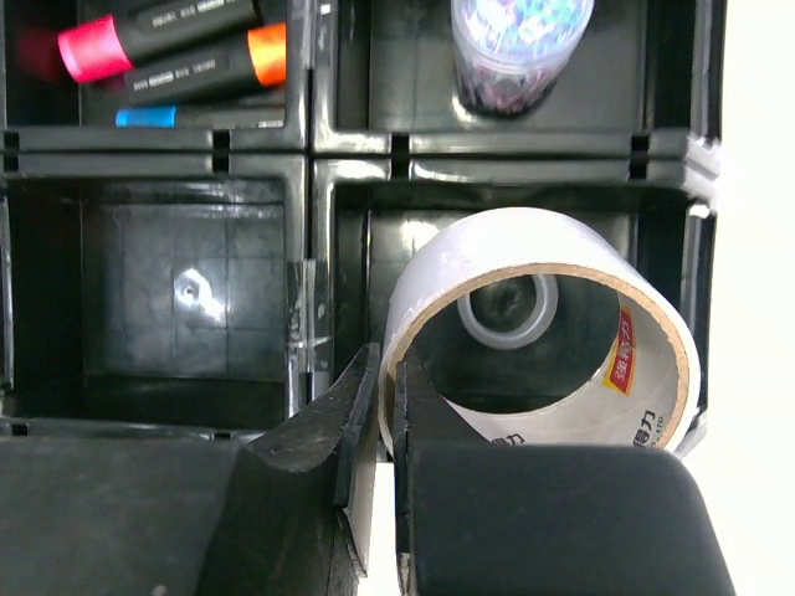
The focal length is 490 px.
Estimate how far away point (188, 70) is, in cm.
25.0
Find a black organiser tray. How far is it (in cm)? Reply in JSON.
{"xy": [51, 112], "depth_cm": 25.4}
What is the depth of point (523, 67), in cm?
21.0
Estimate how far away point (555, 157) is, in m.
0.18
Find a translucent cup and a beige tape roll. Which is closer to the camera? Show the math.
Translucent cup: at (514, 44), depth ≈ 20.9 cm
Beige tape roll: at (639, 400), depth ≈ 14.6 cm
Compare the depths: 14.6 < 20.9
Answer: beige tape roll
